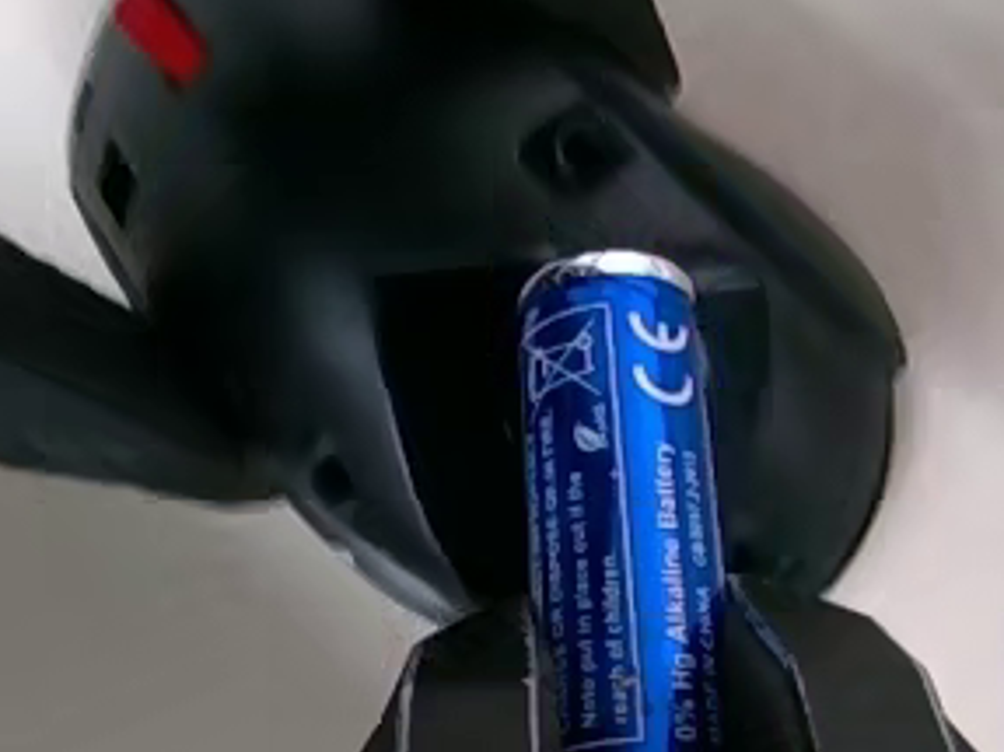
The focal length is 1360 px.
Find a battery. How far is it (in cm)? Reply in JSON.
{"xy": [620, 494], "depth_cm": 9.5}
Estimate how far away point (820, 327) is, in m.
0.134
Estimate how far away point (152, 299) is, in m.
0.152
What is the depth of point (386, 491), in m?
0.132
